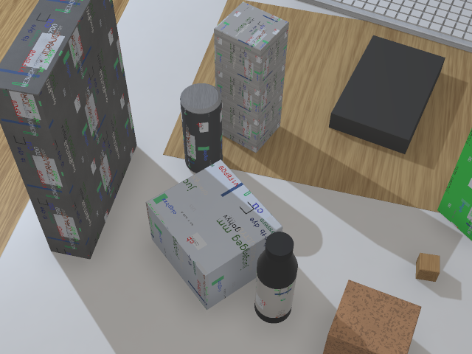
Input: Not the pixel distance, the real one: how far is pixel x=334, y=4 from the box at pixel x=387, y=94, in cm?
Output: 23.7 cm
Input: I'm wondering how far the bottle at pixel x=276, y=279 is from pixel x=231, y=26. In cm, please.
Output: 32.2 cm
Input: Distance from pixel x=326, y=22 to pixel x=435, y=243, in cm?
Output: 44.8 cm
